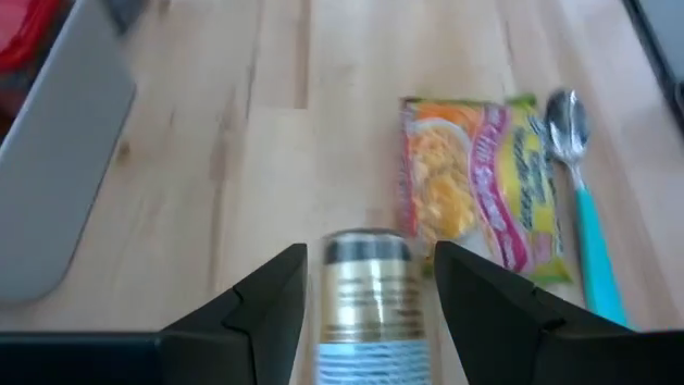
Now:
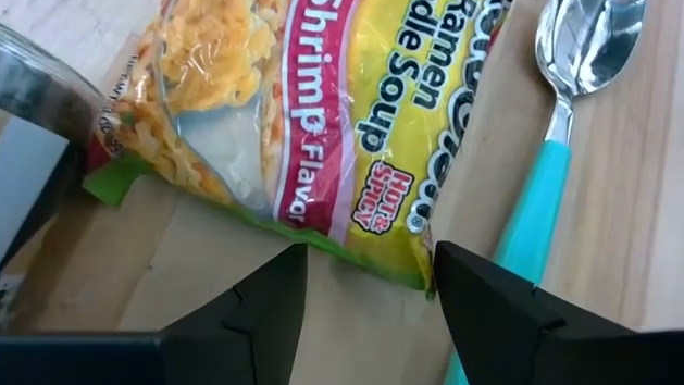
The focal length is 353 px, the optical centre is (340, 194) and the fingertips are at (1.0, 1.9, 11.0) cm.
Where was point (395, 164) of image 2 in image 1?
[541, 231]
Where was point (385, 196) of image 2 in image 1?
[543, 246]
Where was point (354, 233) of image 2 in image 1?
[538, 266]
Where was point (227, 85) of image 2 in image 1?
[461, 222]
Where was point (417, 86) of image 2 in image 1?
[535, 196]
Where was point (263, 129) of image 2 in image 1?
[484, 236]
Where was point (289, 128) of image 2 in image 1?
[493, 231]
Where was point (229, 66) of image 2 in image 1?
[459, 214]
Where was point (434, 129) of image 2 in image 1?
[550, 213]
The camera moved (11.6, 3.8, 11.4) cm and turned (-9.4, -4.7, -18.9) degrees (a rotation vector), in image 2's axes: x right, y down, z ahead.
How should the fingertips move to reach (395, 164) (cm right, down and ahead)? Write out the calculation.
In image 1: (541, 231)
Lens distortion: small
Corrected for the turn = (541, 231) rotated by (9.4, 4.7, 18.9) degrees = (562, 244)
Parallax in x = 562 - 395 = 167 px
Pixels from centre = 562 - 340 = 222 px
Depth = (focal length * move right - pixels from centre * move ahead) / parallax = (353 * 11.6 - 222 * 11.4) / 167 = (4094.8 - 2530.8) / 167 = 1564 / 167 = 9.4 cm
Right of the camera = (x - centre x) * depth / focal length = (395 - 340) * 9.4 / 353 = 1.5 cm
Down from the camera = (y - centre y) * depth / focal length = (164 - 194) * 9.4 / 353 = -0.8 cm
Offset = (right, down, depth) - fingertips = (1.5, -0.8, 9.4) - (1.0, 1.9, 11.0) = (0.5, -2.7, -1.6) cm
If I closed now, would that point be between the fingertips? no
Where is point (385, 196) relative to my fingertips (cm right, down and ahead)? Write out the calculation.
In image 1: (543, 246)
Lens distortion: small
Corrected for the turn = (543, 246) rotated by (9.4, 4.7, 18.9) degrees = (557, 259)
Parallax in x = 557 - 385 = 172 px
Pixels from centre = 557 - 340 = 217 px
Depth = (focal length * move right - pixels from centre * move ahead) / parallax = (353 * 11.6 - 217 * 11.4) / 172 = (4094.8 - 2473.8) / 172 = 1621 / 172 = 9.4 cm
Right of the camera = (x - centre x) * depth / focal length = (385 - 340) * 9.4 / 353 = 1.2 cm
Down from the camera = (y - centre y) * depth / focal length = (196 - 194) * 9.4 / 353 = 0.1 cm
Offset = (right, down, depth) - fingertips = (1.2, 0.1, 9.4) - (1.0, 1.9, 11.0) = (0.2, -1.8, -1.6) cm
If I closed now, would that point be between the fingertips? no
